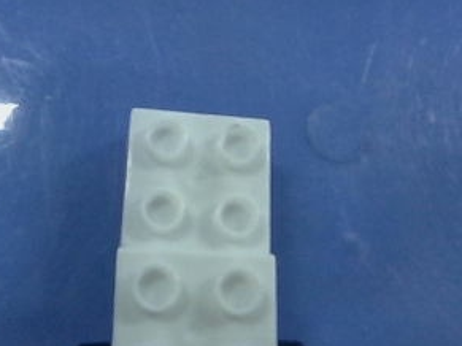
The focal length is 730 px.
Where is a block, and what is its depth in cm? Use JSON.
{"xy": [192, 345], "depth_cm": 14.3}
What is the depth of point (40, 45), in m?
0.192
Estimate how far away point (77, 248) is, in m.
0.174
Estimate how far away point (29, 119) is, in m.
0.185
